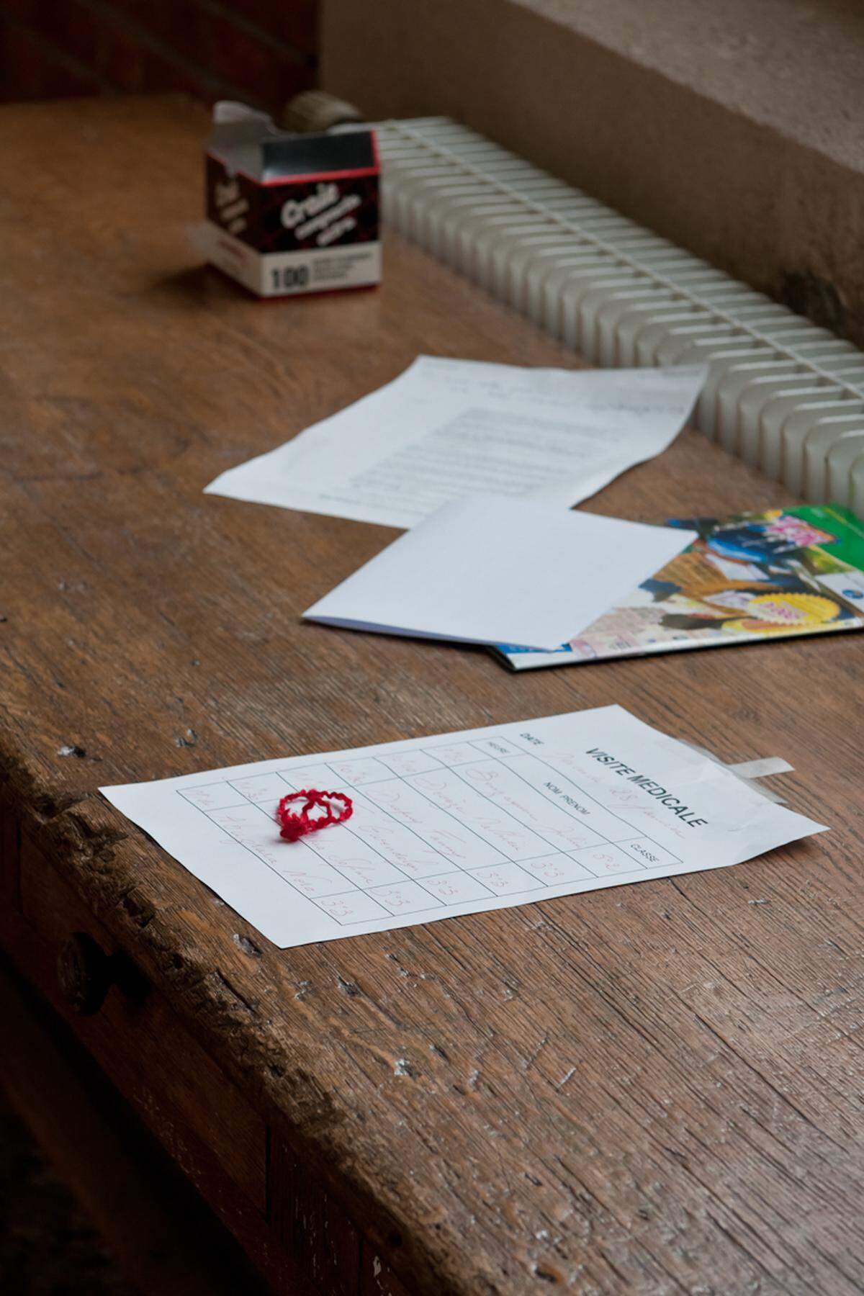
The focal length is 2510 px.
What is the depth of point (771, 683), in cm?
109.3
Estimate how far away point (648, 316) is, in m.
1.445
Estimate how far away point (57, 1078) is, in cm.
137.3
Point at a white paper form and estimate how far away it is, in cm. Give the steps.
Position in the image: (459, 826)
Edges: (163, 847), (821, 826)
Span in pixels = sqrt((821 - 163)^2 + (847 - 826)^2) = 658 px
True span ≈ 25.5 cm
Depth = focal length * true span / span in pixels = 2510 * 25.5 / 658 = 97.3 cm
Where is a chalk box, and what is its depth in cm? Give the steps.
Position in the image: (291, 205)
Edges: (212, 135), (377, 283)
Span in pixels = sqrt((377 - 212)^2 + (283 - 135)^2) = 222 px
True span ≈ 13.4 cm
Depth = focal length * true span / span in pixels = 2510 * 13.4 / 222 = 151.5 cm
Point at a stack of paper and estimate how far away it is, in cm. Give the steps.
Position in the image: (471, 438)
Edges: (207, 489), (693, 403)
Span in pixels = sqrt((693 - 207)^2 + (489 - 403)^2) = 494 px
True span ≈ 26.2 cm
Depth = focal length * true span / span in pixels = 2510 * 26.2 / 494 = 133.1 cm
